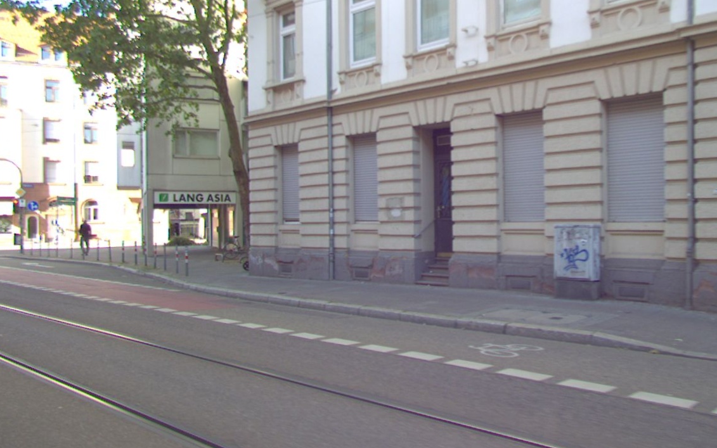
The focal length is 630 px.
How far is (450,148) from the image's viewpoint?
14188mm

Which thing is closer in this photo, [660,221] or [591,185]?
[660,221]

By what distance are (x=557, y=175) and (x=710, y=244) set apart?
298 cm

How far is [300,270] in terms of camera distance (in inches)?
664

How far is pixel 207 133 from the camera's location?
109ft

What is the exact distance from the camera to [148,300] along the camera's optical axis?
13867 millimetres

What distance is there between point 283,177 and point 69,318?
25.6ft

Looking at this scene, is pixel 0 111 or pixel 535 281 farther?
pixel 0 111

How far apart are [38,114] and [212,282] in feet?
164

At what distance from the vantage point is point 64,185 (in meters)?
60.5

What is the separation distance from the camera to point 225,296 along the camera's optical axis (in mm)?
14756

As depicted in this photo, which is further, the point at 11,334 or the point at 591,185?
the point at 591,185

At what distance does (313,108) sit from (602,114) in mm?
7735

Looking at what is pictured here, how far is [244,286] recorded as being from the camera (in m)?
16.1

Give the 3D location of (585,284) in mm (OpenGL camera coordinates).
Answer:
(3950, -1017, -10625)

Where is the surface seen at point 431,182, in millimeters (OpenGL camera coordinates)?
(1695, 913, -14377)

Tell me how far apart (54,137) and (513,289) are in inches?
2269

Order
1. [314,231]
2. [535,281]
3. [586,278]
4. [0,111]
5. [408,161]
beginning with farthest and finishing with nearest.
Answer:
[0,111]
[314,231]
[408,161]
[535,281]
[586,278]

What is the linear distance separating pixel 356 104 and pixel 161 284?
838 centimetres

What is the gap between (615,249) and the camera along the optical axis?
35.3ft

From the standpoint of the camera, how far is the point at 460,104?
13034mm

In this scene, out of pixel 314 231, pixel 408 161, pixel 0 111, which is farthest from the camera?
pixel 0 111

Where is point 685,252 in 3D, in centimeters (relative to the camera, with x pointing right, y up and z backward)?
(528, -45, -970)
